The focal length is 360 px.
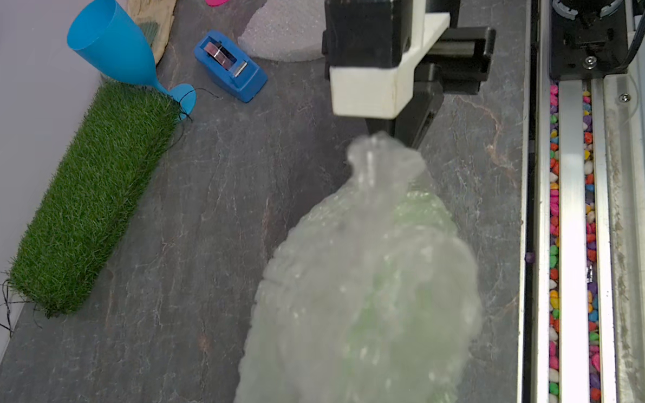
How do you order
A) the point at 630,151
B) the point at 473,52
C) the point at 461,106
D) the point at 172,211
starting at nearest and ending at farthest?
the point at 473,52
the point at 630,151
the point at 461,106
the point at 172,211

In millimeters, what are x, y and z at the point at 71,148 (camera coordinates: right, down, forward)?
(-417, -82, 600)

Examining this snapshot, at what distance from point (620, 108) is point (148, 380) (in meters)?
0.601

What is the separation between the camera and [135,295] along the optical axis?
50.1 centimetres

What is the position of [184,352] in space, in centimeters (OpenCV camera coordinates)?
(-17.1, 17.6, 44.3)

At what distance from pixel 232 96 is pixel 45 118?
1.142 feet

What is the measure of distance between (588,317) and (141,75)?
601mm

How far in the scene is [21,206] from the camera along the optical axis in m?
0.600

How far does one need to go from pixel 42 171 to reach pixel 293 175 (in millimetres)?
471

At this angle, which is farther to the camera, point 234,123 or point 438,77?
point 234,123

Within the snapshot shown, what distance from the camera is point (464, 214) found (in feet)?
1.272

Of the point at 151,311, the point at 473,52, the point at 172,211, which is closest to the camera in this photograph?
the point at 473,52

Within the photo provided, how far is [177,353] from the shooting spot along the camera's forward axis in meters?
0.446

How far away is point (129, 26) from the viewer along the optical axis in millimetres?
487

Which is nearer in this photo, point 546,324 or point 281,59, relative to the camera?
point 546,324

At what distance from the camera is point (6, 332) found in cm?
57.9

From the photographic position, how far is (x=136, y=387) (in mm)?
449

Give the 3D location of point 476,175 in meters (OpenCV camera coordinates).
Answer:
(0.166, -0.026, 0.398)

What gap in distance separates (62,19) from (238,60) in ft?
1.246

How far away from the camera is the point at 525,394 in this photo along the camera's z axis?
0.322 meters

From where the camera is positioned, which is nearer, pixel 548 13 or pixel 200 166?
pixel 548 13

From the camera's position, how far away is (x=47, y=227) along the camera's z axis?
537mm

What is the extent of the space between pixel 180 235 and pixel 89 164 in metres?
0.201
